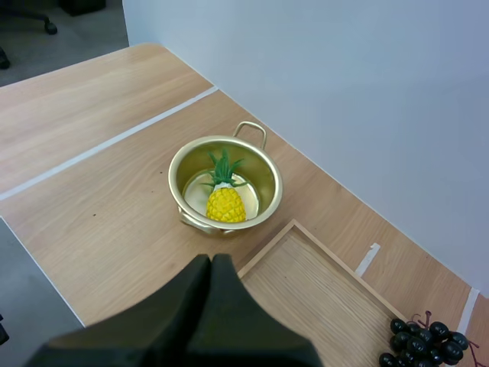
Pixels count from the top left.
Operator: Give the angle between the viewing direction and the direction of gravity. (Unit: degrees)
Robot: 37
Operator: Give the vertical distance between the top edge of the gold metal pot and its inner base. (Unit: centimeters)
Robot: 7
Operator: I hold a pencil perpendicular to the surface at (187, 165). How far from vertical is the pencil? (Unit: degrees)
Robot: 81
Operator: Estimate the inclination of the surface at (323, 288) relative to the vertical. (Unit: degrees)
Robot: 89
